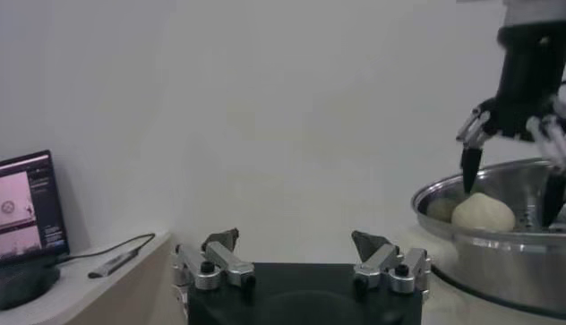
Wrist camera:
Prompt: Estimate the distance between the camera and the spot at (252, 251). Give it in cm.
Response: 71.0

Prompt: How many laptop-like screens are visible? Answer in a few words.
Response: One screen

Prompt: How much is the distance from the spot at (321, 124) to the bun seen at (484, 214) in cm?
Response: 36.8

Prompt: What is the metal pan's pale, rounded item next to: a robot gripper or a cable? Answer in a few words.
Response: A robot gripper

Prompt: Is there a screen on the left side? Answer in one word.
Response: Yes

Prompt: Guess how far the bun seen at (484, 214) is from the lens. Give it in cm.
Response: 40.7

